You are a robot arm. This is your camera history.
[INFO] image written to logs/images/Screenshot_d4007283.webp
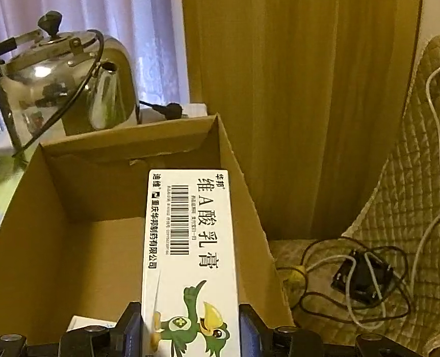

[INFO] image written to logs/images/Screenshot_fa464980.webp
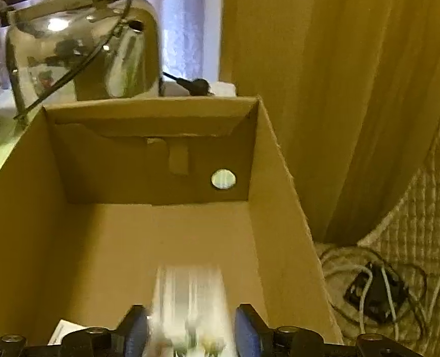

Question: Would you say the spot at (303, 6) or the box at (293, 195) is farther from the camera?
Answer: The spot at (303, 6).

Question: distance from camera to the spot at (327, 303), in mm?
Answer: Approximately 173 millimeters.

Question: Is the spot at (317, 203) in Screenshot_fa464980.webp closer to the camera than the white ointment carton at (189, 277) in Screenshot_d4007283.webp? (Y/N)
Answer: N.

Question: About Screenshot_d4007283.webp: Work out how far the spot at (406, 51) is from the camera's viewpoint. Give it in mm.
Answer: Approximately 736 millimeters.

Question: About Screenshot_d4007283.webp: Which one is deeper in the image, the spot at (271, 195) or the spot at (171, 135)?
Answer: The spot at (271, 195).

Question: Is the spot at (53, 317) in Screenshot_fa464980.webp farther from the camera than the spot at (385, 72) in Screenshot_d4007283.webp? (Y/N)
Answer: N.

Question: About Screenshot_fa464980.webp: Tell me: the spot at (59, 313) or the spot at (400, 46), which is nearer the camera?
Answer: The spot at (59, 313).

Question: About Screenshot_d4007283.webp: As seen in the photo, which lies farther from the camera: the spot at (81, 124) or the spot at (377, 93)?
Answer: The spot at (377, 93).

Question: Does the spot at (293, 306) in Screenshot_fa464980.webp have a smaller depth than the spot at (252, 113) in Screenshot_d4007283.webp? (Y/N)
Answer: Y.

